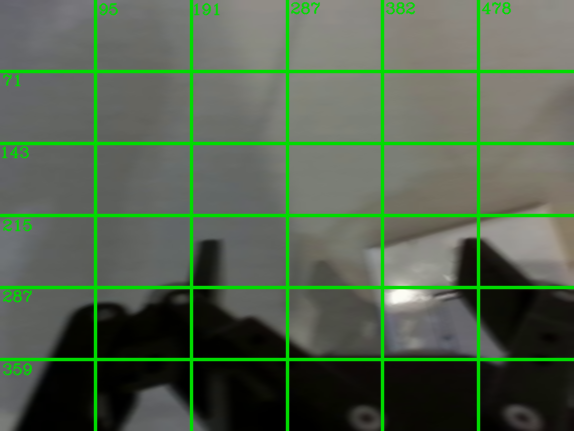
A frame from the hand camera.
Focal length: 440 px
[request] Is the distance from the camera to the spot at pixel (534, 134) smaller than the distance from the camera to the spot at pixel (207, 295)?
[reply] No
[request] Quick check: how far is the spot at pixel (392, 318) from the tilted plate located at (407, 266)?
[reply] Around 1.0 inches.
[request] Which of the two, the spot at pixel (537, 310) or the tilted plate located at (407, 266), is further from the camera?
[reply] My answer is the tilted plate located at (407, 266).
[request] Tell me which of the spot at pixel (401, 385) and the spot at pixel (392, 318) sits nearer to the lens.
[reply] I'd say the spot at pixel (401, 385).
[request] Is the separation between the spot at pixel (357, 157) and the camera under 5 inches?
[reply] No
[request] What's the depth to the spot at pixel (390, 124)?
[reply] Roughly 8.8 inches.
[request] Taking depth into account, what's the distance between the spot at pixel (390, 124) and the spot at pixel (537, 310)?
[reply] About 5.2 inches, straight-line.
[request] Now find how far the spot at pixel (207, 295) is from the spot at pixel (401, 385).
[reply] Roughly 2.3 inches in a straight line.
